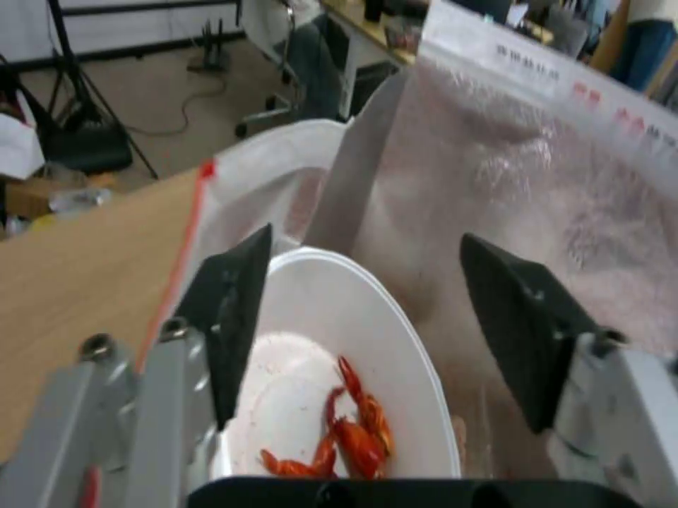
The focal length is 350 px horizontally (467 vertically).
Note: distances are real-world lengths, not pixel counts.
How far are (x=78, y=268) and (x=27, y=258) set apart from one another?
0.064 metres

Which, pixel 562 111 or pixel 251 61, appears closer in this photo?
pixel 562 111

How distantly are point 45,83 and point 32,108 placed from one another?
58.5 centimetres

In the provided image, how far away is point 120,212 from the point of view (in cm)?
54.1

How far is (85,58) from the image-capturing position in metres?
2.328

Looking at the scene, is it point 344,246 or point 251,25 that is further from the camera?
point 251,25

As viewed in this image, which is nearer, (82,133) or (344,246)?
(344,246)

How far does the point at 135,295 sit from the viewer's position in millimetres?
462

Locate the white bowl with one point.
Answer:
(317,311)

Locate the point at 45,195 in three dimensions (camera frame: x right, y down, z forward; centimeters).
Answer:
(-118.0, -18.4, 137.5)

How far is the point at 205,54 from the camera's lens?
2.626 meters

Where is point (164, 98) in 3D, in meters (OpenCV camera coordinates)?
(-1.161, -0.798, 2.298)

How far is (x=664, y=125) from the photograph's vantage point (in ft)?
0.650

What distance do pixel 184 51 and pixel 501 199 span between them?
3.062 meters

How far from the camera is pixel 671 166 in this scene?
0.197 metres

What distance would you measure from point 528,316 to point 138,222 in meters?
0.574

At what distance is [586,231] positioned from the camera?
0.760 feet

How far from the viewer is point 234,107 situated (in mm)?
2405
